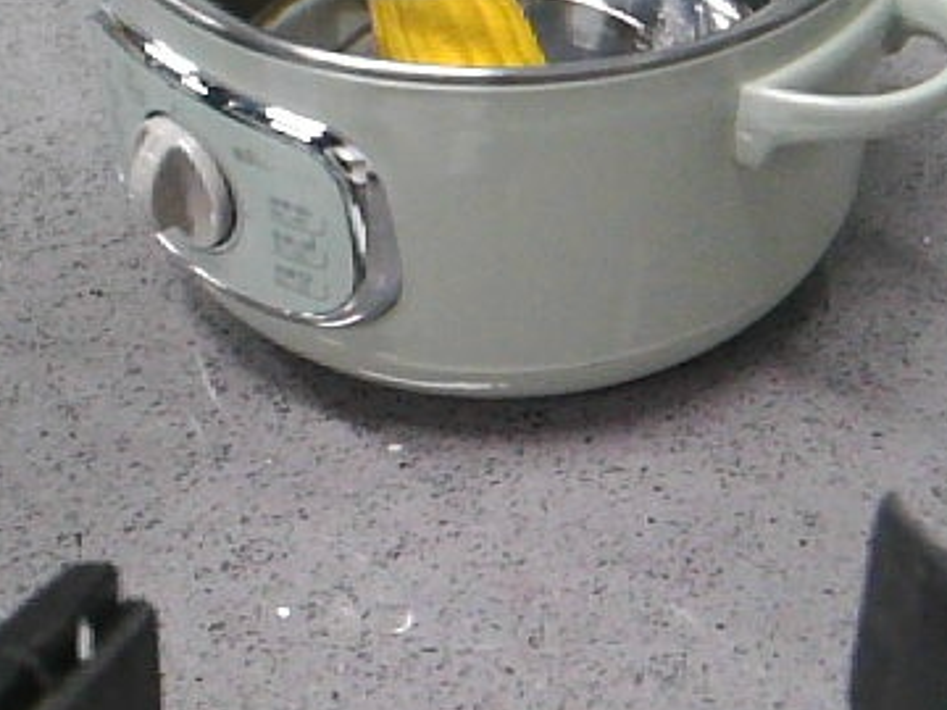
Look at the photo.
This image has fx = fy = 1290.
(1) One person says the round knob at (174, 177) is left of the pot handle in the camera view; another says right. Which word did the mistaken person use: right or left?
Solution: Right.
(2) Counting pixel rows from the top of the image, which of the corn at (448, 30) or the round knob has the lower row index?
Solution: The corn.
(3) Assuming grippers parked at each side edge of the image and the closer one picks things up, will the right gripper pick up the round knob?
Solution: No.
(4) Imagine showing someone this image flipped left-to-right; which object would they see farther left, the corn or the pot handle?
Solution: The pot handle.
